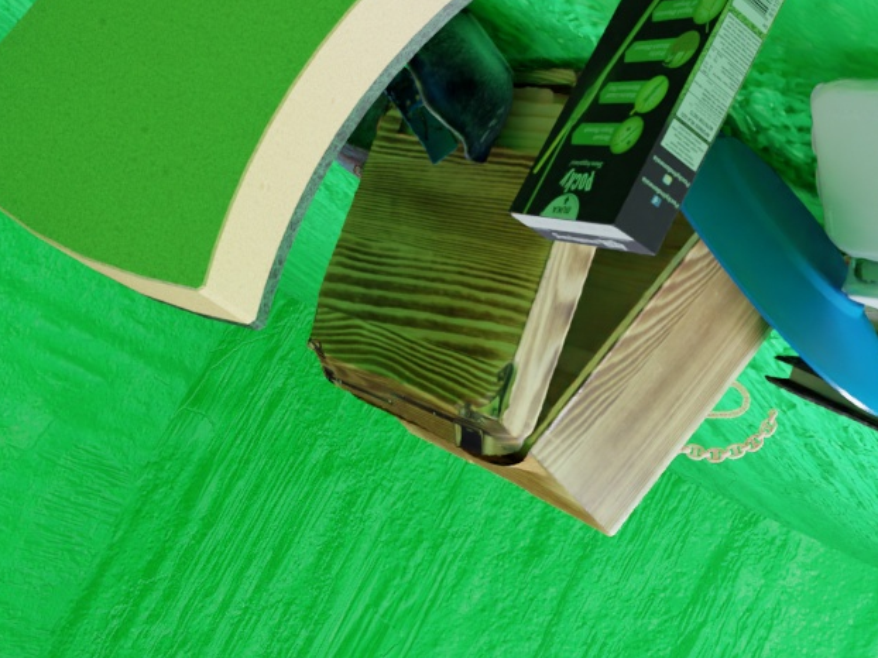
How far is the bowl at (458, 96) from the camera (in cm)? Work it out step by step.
Endpoints: (416, 52), (488, 156)
Real size ≈ 7.9 cm
Apparent size = √((488 − 416)² + (156 − 52)²) = 126 px
Focal length ≈ 1300 px
Depth = focal length × real size ÷ apparent size = 1300 × 7.9 ÷ 126 = 81.5 cm
